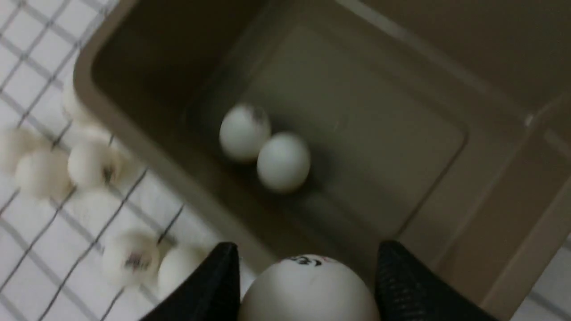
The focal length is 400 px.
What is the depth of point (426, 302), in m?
0.082
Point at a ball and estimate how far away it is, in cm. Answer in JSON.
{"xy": [284, 157], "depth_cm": 28.0}
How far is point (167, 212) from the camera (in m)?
0.331
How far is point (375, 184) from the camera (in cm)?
29.8
